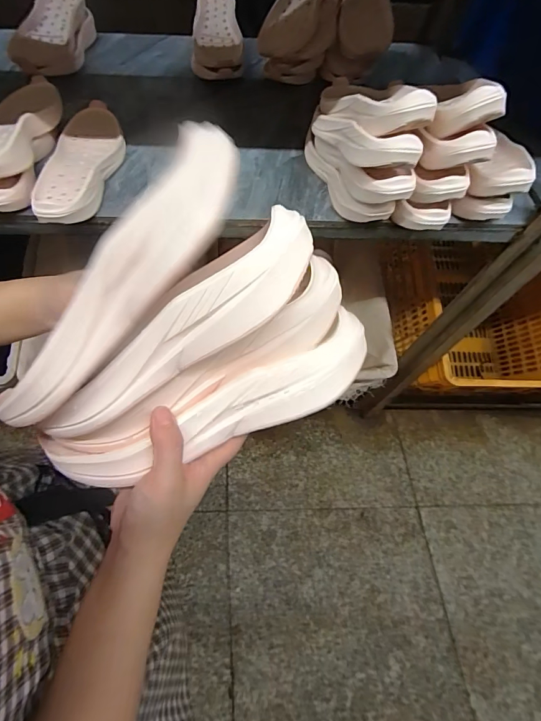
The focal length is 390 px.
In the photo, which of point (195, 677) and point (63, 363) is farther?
point (195, 677)

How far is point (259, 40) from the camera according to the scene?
0.725 metres

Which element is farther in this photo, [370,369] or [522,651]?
[522,651]

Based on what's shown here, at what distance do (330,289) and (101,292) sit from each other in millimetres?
164

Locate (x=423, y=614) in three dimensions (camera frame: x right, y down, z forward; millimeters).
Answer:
(419, 705, 1289)

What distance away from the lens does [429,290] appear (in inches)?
62.07

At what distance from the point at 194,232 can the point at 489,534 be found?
60.32 inches

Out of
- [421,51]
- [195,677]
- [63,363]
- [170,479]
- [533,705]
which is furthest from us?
[533,705]

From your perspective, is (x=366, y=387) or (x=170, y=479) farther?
(x=366, y=387)

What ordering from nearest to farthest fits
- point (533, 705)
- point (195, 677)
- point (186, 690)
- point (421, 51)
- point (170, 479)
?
point (170, 479)
point (186, 690)
point (421, 51)
point (195, 677)
point (533, 705)

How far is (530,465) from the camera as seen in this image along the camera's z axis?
155.7 centimetres

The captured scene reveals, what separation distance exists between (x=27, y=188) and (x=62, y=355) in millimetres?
444

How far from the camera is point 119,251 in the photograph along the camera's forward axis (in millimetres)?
225

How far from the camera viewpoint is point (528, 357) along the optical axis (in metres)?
1.425

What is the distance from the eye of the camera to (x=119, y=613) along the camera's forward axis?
282 mm

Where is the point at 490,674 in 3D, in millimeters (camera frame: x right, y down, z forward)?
(569, 815, 1248)

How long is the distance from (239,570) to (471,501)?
2.625 ft

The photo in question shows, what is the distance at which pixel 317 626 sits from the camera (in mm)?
1225

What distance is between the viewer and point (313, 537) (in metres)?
1.314

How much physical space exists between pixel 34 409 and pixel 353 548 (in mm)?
1250

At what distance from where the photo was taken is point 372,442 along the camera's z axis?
148.4 cm

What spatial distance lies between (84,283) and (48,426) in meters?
0.133

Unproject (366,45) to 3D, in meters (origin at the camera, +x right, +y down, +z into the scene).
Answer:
(0.188, -0.629, 0.714)
